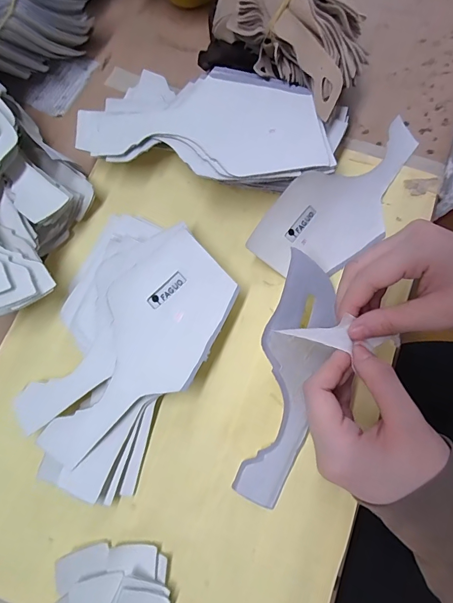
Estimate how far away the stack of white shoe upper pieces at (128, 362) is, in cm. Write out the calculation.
Edge pixels: (186, 227), (56, 486)
Real span ≈ 23.3 cm
Span in the image = √((186 - 56)² + (486 - 227)²) = 290 px
Focal length ≈ 370 px
Depth = focal length × real span / span in the image = 370 × 23.3 / 290 = 29.7 cm
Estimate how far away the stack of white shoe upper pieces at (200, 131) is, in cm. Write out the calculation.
Edge pixels: (77, 113), (335, 160)
Real span ≈ 23.6 cm
Span in the image = √((335 - 77)² + (160 - 113)²) = 262 px
Depth = focal length × real span / span in the image = 370 × 23.6 / 262 = 33.3 cm
